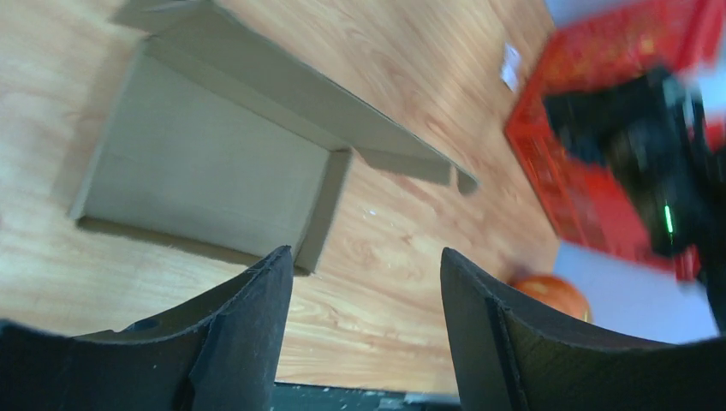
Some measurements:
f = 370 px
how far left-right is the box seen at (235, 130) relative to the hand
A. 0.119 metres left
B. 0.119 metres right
A
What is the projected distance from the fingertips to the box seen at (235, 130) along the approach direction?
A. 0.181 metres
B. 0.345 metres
A
